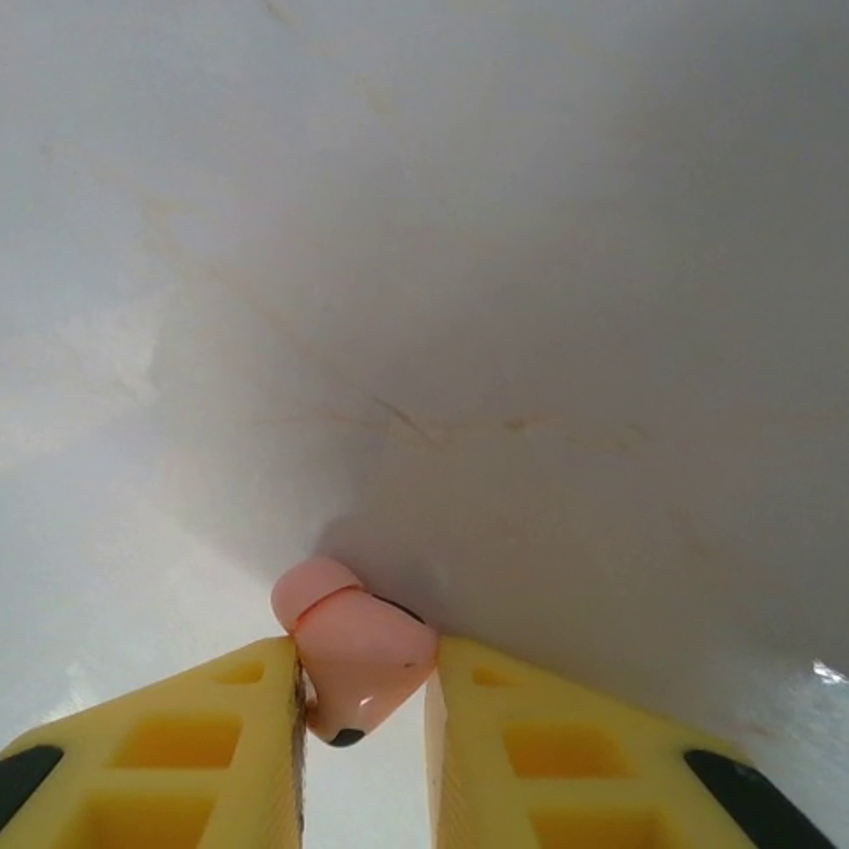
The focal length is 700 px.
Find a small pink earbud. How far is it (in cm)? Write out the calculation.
Position in the image: (367, 650)
Edges: (275, 583), (397, 705)
Size in pixels = sqrt((397 - 275)^2 + (705 - 583)^2) = 173 px
True size ≈ 2.2 cm
Depth = focal length * true size / size in pixels = 700 * 2.2 / 173 = 8.9 cm
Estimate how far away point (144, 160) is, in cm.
8.4
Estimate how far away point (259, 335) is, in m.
0.09
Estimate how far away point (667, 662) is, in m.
0.08
